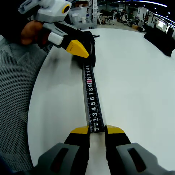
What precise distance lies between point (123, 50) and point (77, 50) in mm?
191

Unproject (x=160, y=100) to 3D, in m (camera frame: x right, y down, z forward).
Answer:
(0.181, 0.032, 0.126)

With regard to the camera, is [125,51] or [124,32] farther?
[124,32]

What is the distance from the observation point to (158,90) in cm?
14.1

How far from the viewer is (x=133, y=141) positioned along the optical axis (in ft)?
0.313

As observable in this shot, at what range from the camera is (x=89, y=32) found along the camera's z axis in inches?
5.90

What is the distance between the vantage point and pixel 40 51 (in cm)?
25.7

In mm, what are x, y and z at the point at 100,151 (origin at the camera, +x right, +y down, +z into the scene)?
(19, 108, 96)

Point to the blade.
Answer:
[91, 98]

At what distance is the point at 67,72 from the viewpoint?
0.660 ft

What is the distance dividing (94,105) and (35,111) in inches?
5.60

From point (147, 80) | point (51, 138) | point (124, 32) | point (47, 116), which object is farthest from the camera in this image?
point (124, 32)

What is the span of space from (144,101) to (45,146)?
23.2 cm

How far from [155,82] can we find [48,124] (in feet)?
0.949

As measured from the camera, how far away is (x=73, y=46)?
14.1 centimetres

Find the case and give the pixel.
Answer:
[88, 43]

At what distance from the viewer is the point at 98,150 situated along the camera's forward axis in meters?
0.098

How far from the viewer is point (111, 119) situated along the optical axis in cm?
12.6
